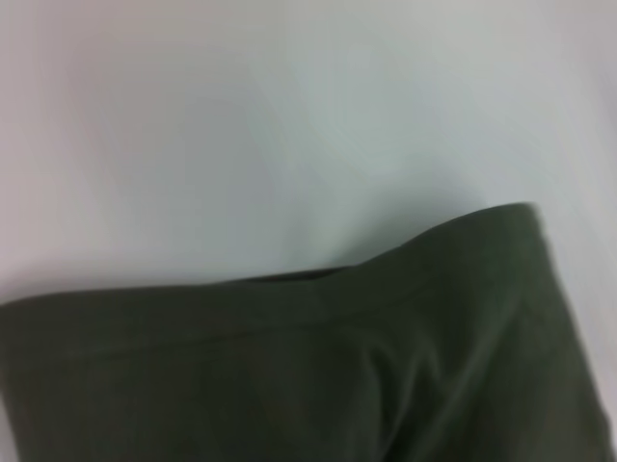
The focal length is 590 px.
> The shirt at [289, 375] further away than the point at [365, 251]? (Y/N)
N
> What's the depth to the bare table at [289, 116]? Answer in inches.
10.0 in
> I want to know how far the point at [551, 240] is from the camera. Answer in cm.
38.4 cm
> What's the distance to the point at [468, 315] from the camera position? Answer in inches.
10.0 in
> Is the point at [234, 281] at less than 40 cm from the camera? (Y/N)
Y
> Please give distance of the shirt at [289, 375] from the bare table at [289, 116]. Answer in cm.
11.2 cm
